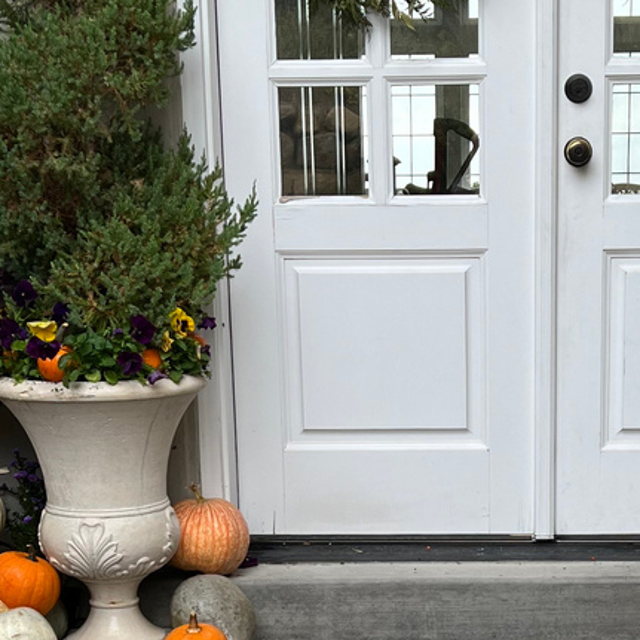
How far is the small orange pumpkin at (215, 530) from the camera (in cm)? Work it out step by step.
Opposite edges: (199, 486), (199, 573)
Physical span: about 21.8 cm
Span in the image = 573 - 486 = 87 px
Focal length: about 1630 px
Distance = focal length * physical span / span in the image = 1630 * 21.8 / 87 = 408.4 cm
